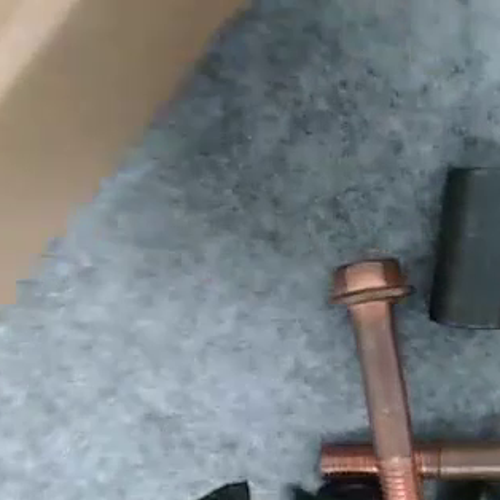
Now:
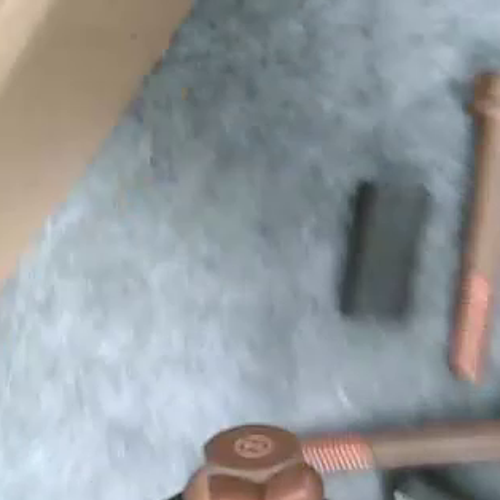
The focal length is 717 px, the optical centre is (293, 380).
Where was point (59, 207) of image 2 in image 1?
[116, 168]
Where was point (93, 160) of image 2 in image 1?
[157, 119]
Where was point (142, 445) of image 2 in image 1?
[178, 436]
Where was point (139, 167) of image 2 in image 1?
[206, 130]
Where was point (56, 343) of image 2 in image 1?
[96, 316]
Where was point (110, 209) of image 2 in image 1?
[170, 173]
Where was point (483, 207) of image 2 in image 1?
out of view
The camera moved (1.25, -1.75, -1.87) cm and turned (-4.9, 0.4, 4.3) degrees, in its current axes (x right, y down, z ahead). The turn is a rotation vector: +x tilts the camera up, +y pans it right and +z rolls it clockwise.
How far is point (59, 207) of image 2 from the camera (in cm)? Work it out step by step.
In image 1: (116, 168)
Lens distortion: small
Corrected for the turn = (116, 168) rotated by (4.9, -0.4, -4.3) degrees = (87, 114)
Disparity in y = 114 − 207 = -93 px
Pixels from centre = 114 − 380 = -266 px
Depth = (focal length × move down − pixels from centre × move ahead) ÷ disparity = (717 × (-1.75) − (-266) × (-1.87)) ÷ (-93) = (-1254.75 − 497.42) ÷ (-93) = -1752.17 ÷ (-93) = 18.8 cm
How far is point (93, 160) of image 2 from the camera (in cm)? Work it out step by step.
In image 1: (157, 119)
Lens distortion: small
Corrected for the turn = (157, 119) rotated by (4.9, -0.4, -4.3) degrees = (125, 58)
Disparity in y = 58 − 160 = -102 px
Pixels from centre = 58 − 380 = -322 px
Depth = (focal length × move down − pixels from centre × move ahead) ÷ disparity = (717 × (-1.75) − (-322) × (-1.87)) ÷ (-102) = (-1254.75 − 602.14) ÷ (-102) = -1856.89 ÷ (-102) = 18.2 cm
